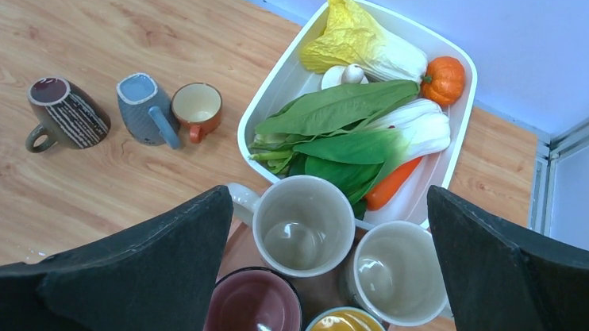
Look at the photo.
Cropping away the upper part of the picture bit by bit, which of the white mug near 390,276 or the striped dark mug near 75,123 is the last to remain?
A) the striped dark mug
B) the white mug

B) the white mug

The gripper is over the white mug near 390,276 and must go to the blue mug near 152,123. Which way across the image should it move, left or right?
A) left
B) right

A) left

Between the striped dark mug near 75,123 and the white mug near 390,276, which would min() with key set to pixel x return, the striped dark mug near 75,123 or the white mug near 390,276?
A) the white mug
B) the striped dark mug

B) the striped dark mug

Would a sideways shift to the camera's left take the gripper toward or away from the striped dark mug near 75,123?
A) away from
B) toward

B) toward

